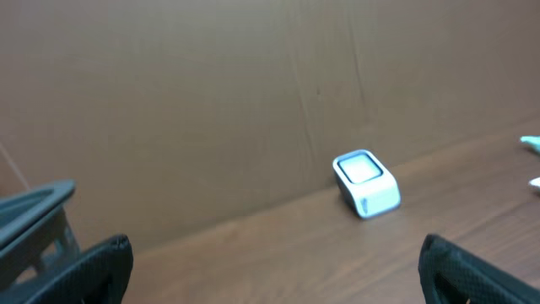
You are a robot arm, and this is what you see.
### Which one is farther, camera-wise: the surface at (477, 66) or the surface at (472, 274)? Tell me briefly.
The surface at (477, 66) is further away.

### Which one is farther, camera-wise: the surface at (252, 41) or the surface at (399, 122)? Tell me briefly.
The surface at (399, 122) is further away.

